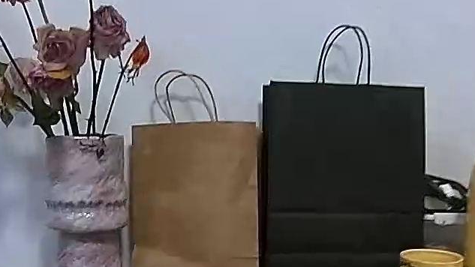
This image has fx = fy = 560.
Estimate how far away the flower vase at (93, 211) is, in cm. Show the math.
Actual span ~ 12.4 cm
Edge pixels: (48, 213), (127, 211)
Span in the image = sqrt((127 - 48)**2 + (213 - 211)**2) = 79 px
Depth = focal length * actual span / span in the image = 560 * 12.4 / 79 = 87.9 cm
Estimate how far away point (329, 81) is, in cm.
92.8
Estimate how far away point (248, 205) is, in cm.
88.1
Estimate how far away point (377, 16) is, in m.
0.913
